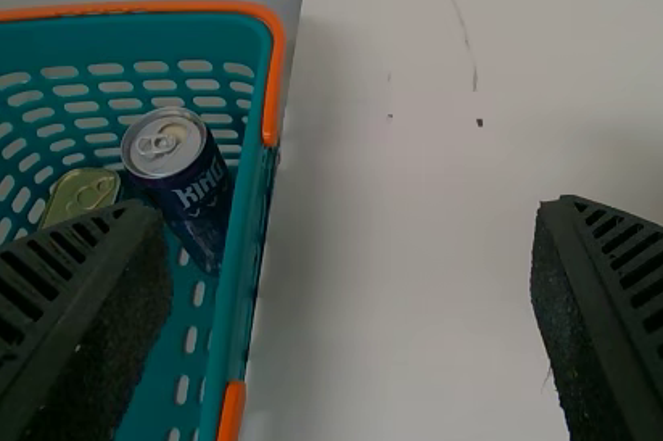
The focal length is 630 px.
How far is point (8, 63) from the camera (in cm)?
44.5
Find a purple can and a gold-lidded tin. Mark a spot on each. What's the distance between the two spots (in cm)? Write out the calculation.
Purple can: at (172, 160), depth ≈ 38.8 cm
Gold-lidded tin: at (87, 189), depth ≈ 51.0 cm
Gap in the image plane ≈ 11.6 cm
Depth gap = 51.0 - 38.8 = 12.2 cm
Total distance = sqrt(gap in the image plane^2 + depth gap^2) = sqrt(11.6^2 + 12.2^2) = 16.8 cm
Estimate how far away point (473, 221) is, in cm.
36.9
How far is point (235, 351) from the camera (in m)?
0.291
